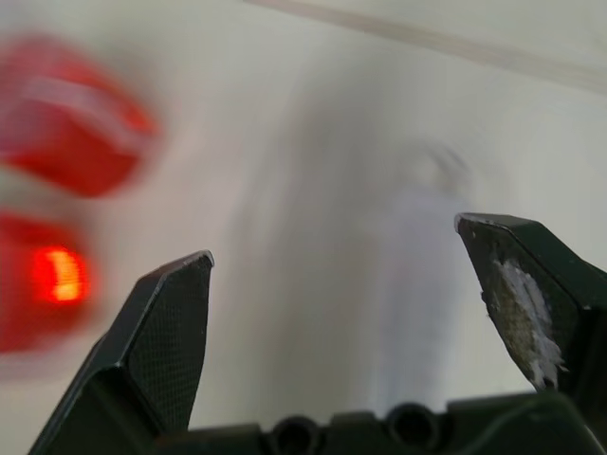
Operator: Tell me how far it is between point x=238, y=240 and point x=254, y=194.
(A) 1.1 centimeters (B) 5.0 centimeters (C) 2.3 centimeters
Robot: C
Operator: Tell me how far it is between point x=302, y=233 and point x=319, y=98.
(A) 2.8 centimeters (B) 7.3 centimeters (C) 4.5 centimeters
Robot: B
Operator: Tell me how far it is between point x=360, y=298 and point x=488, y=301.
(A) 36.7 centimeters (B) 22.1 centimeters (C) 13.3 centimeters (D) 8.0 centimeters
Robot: D
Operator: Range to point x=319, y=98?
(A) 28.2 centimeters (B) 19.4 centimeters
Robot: B
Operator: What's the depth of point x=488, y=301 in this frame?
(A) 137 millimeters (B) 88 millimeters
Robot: B
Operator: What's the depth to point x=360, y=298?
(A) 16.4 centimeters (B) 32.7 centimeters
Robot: A
